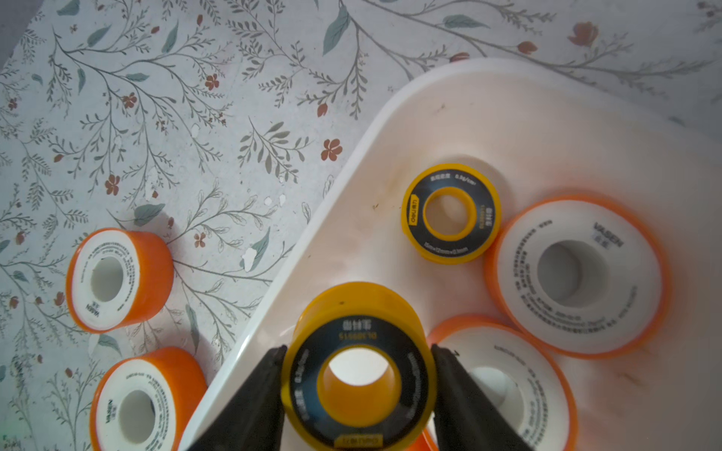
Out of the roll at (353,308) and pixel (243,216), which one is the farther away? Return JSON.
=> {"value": "pixel (243,216)"}
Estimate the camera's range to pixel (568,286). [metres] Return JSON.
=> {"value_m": 0.140}
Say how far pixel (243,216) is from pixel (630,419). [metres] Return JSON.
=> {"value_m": 0.262}
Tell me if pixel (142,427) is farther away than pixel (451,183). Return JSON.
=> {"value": true}
